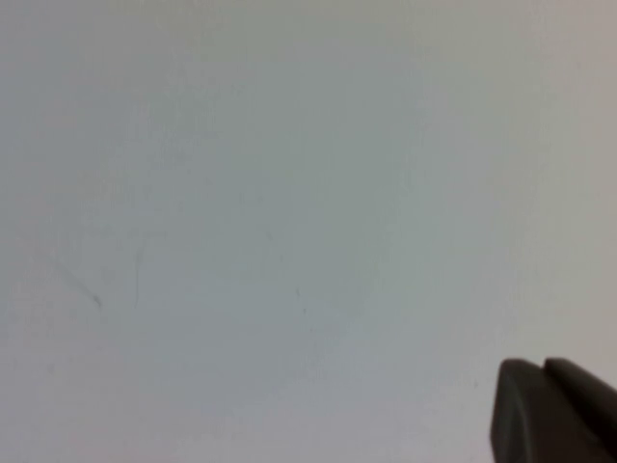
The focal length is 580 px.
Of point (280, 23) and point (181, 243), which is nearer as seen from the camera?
point (280, 23)

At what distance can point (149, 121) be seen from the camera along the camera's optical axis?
18.83 inches

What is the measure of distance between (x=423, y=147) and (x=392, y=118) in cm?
3.7

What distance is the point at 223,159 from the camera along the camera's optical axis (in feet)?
1.608

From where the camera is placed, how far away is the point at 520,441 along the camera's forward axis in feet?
0.333

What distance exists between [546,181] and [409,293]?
0.153 meters

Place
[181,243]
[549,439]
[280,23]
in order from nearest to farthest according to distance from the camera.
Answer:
[549,439] < [280,23] < [181,243]

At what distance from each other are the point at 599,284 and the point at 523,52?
0.222 metres

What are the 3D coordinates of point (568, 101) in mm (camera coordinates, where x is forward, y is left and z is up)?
(497, -220, 120)

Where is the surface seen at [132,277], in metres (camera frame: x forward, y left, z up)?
(0.511, 0.151, -0.029)

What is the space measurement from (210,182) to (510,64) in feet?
0.877

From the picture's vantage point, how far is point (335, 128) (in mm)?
490

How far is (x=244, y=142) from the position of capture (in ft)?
1.600

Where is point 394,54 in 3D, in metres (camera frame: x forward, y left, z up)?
(0.478, -0.072, 0.154)

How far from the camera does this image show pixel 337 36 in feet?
1.544

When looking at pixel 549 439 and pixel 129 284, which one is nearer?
pixel 549 439

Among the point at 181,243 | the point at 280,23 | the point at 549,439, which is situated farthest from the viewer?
the point at 181,243

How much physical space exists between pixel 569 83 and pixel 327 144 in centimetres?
20.8

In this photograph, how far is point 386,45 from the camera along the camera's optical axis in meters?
0.475

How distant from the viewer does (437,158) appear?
0.502m

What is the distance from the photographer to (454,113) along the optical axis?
0.493 metres

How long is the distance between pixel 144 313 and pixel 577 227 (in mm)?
393
